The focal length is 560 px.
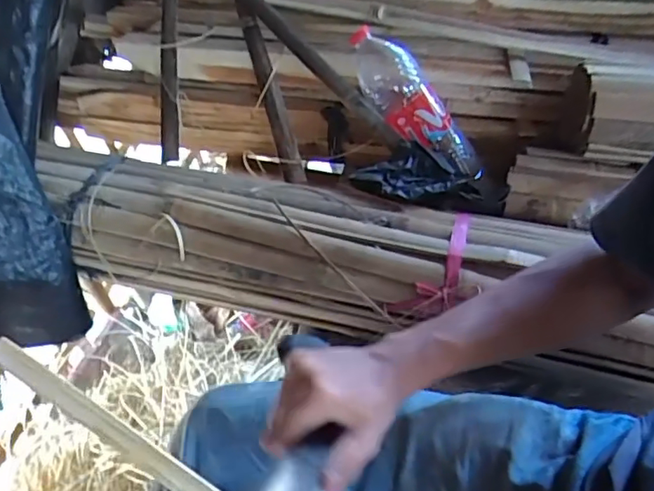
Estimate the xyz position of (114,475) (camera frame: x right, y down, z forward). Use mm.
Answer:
(-400, 433, 1054)

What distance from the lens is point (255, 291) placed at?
0.714 metres

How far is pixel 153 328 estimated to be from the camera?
57.83 inches

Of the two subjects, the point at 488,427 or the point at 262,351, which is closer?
the point at 488,427

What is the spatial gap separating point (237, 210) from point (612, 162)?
0.511m

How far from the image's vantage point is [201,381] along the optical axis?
1.204m

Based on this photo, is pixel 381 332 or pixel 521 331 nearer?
pixel 521 331

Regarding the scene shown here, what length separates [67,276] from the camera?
2.488ft

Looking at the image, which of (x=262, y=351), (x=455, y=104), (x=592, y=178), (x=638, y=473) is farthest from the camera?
(x=262, y=351)

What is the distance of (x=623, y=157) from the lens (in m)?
0.732

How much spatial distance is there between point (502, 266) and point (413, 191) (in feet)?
0.512

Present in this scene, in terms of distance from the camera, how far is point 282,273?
0.707 meters

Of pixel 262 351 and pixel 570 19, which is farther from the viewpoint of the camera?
pixel 262 351

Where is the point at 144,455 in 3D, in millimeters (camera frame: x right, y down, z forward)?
(-108, 125, 333)

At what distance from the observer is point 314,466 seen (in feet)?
1.273

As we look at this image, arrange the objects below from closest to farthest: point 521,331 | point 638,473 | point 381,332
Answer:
point 638,473 → point 521,331 → point 381,332

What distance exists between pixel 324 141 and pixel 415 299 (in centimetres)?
40.4

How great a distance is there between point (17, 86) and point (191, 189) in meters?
0.238

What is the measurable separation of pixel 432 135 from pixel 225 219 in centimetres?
32.8

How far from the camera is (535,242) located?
26.73 inches

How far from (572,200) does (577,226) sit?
42mm

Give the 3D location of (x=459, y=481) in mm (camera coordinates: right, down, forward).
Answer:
(115, 205, 487)

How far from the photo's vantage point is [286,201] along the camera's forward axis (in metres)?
0.747
